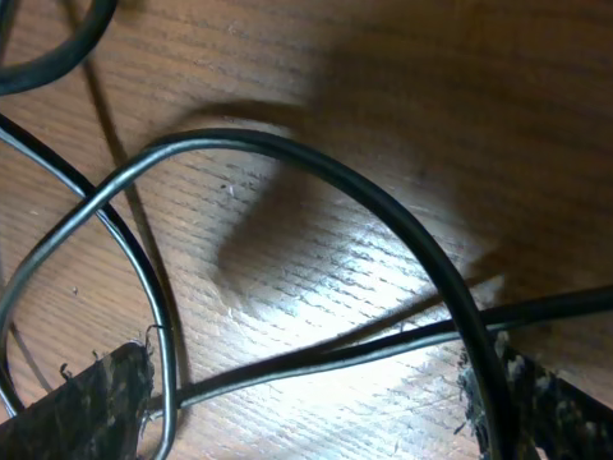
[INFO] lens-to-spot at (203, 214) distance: 4.2 inches
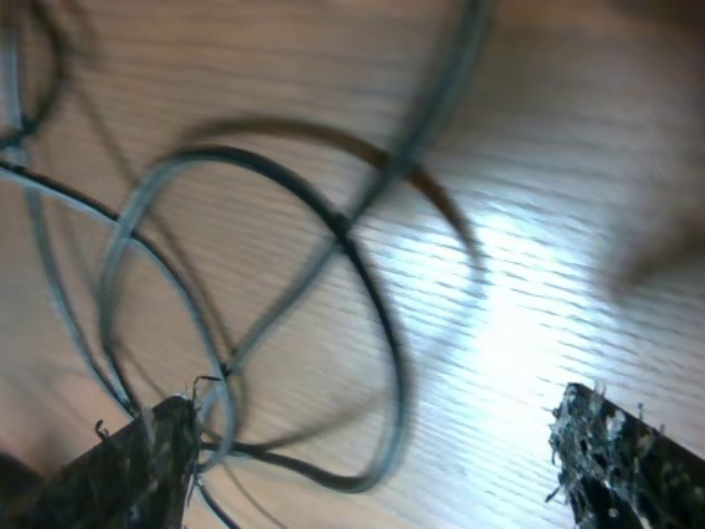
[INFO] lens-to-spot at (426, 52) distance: 3.9 inches
